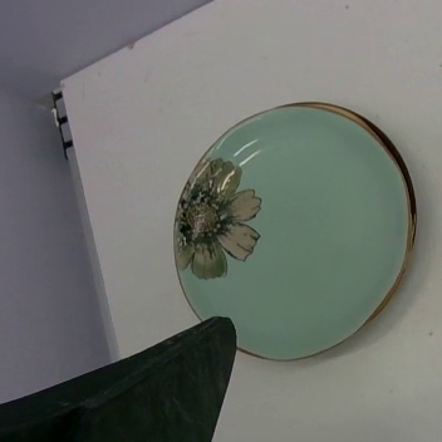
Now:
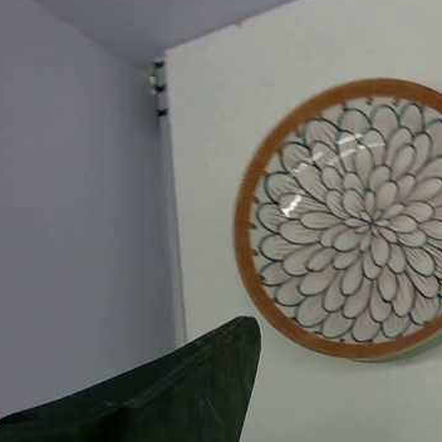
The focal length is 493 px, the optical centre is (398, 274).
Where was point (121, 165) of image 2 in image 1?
[29, 202]
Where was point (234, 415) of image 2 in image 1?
on the gripper
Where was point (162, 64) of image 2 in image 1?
[60, 95]
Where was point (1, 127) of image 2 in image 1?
out of view
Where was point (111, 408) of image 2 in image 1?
on the gripper
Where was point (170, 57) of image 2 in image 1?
[66, 87]
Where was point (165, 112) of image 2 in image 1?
[70, 144]
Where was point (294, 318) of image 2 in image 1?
hidden
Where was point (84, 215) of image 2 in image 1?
out of view
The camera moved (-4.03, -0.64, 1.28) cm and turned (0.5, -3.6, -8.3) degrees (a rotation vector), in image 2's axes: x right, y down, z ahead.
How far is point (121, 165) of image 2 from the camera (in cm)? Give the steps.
Same point in image 1: (29, 202)
Lens distortion: too large to triangulate
Depth by eye ≈ 47.8 cm
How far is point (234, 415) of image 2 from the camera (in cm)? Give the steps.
Same point in image 1: it moves with the camera, so can't triangulate
Depth by eye ≈ 12.8 cm
